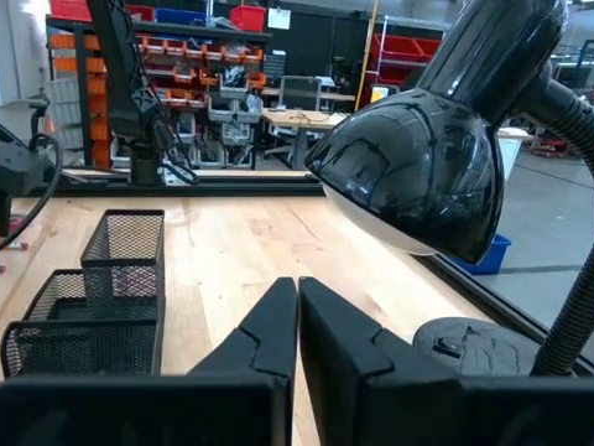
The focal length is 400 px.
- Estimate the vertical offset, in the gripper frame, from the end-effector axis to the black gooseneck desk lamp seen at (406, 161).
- 10 mm up.
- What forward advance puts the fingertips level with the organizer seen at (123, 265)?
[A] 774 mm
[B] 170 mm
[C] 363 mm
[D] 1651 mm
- B
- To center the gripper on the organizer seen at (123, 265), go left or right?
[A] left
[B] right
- A
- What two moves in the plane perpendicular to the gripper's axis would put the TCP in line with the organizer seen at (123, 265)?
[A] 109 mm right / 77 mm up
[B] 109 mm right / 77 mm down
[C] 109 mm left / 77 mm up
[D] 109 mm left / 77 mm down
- D
